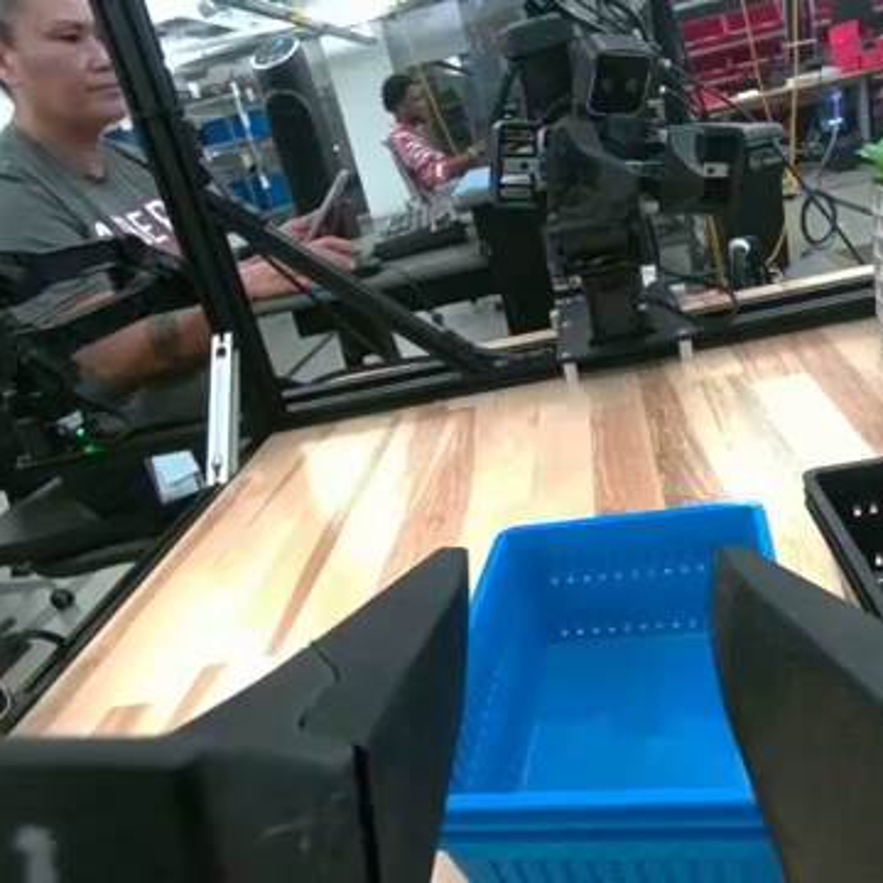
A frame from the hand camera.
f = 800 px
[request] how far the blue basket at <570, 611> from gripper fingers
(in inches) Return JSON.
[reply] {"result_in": 10.1}
